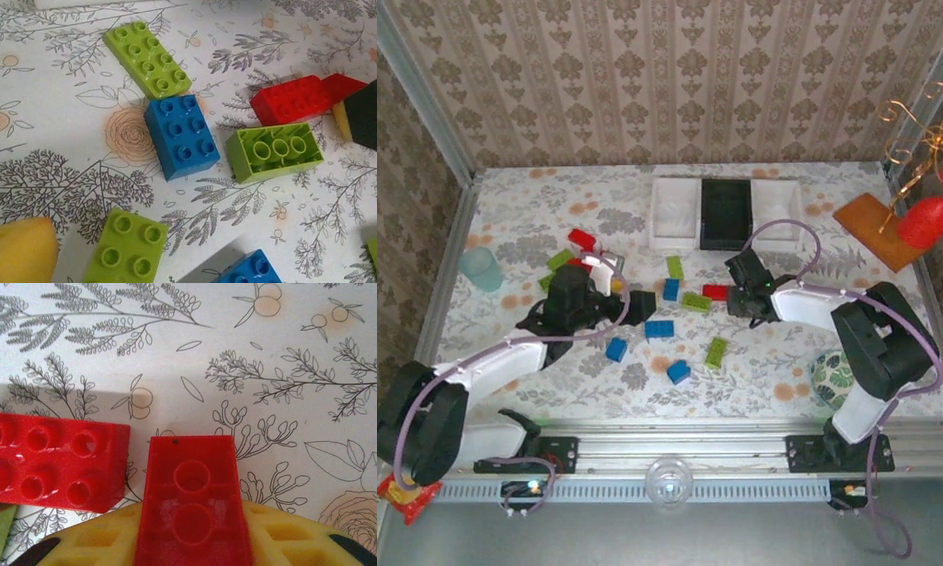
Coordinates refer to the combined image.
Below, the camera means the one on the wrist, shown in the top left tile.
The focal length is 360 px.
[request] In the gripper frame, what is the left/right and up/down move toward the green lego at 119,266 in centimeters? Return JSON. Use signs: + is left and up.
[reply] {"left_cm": 5.4, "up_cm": -7.4}
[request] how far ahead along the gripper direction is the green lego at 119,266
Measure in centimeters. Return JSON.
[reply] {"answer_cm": 4.9}
